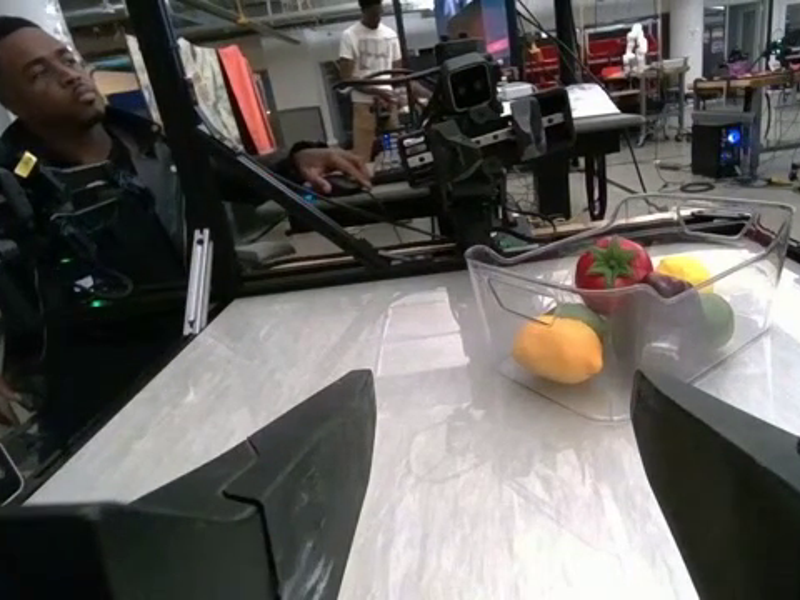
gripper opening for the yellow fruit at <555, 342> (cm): 4.9
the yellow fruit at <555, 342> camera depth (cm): 40.7
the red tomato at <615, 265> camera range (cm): 41.5
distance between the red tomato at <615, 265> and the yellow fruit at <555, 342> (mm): 75
